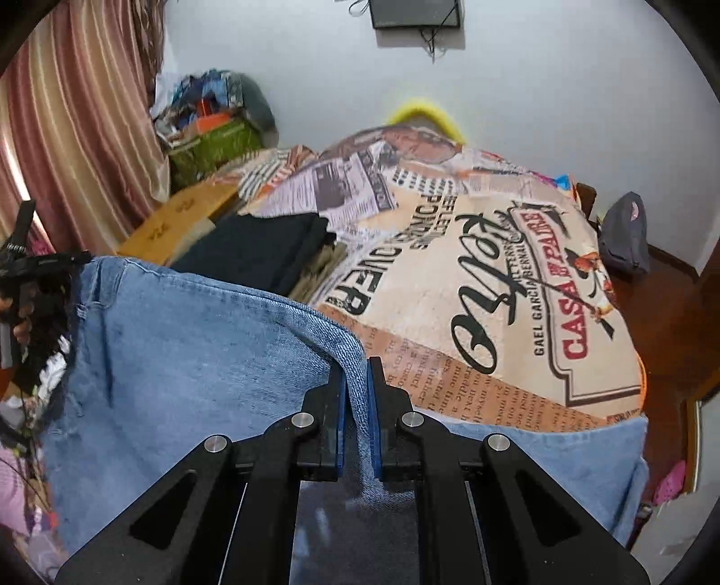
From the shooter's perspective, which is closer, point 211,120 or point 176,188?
point 211,120

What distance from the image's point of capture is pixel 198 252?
395mm

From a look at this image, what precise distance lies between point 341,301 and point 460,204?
29.4cm

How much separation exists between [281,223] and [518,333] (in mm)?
360

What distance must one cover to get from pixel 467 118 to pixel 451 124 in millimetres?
93

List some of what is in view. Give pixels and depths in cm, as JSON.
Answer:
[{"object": "bed", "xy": [517, 288], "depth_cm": 27.5}]

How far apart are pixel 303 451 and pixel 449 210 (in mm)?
449

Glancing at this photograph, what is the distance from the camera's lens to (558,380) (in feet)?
0.724

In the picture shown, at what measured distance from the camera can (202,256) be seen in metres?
0.386

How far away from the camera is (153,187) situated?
1288 mm

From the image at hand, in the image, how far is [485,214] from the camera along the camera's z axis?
389mm

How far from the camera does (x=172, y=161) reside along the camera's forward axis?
131.7 centimetres

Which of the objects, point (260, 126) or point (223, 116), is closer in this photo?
point (223, 116)

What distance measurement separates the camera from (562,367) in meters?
0.226

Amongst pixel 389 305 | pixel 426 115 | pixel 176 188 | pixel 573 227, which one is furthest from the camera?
pixel 176 188

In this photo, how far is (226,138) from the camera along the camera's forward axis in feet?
4.200

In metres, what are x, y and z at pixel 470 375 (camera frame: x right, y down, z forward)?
(0.111, 0.073, 0.237)

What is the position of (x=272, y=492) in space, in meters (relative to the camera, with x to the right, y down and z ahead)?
(-0.018, 0.043, 0.049)
